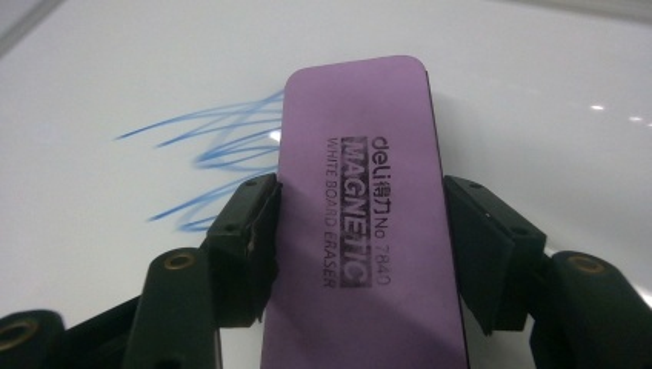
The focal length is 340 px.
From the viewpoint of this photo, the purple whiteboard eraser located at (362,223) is 8.2 cm away.
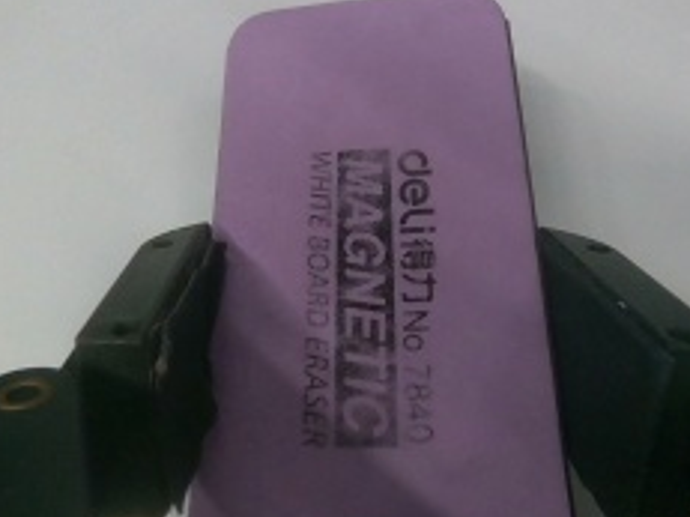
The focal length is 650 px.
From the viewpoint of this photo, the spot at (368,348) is 8.1 cm away.
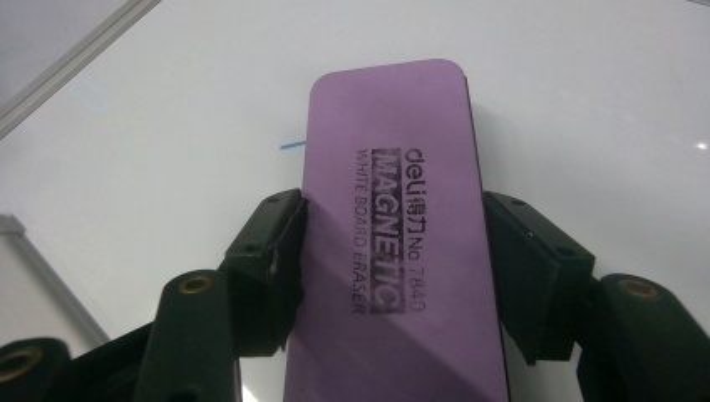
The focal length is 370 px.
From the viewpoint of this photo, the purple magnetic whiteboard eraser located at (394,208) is 8.5 cm away.
